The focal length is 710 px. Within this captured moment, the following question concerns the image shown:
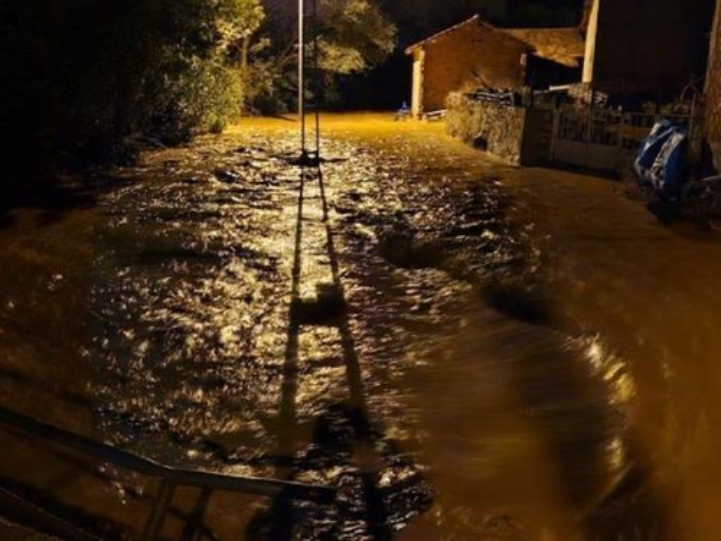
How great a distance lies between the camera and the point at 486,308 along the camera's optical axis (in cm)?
793

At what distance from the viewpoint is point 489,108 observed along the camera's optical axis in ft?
63.5

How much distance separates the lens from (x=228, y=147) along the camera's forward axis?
20.4 m

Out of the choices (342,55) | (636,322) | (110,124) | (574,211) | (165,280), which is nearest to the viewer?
(636,322)

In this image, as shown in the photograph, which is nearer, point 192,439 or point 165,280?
point 192,439

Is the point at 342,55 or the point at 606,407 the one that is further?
the point at 342,55

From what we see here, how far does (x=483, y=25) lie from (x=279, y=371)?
26.5 meters

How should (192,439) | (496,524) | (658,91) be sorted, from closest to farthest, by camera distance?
(496,524), (192,439), (658,91)

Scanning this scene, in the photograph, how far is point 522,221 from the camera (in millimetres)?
11263

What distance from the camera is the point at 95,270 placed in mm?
8903

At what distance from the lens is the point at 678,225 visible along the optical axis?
10.5 metres

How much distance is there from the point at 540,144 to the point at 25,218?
446 inches

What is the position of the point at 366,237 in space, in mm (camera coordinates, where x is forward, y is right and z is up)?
(10892, 98, 506)

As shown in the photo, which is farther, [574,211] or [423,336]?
[574,211]

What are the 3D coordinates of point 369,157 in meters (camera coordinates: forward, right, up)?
(18.82, 0.25, 2.97)

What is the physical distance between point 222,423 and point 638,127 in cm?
1159

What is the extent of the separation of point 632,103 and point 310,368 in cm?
1673

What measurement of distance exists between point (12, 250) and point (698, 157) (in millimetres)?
11333

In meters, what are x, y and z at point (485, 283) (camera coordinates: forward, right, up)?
(8.65, 1.51, -0.16)

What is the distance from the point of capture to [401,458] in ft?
17.7

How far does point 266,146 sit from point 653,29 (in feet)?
41.8

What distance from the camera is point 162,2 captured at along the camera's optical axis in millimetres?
15886

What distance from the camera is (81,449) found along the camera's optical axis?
9.00 feet
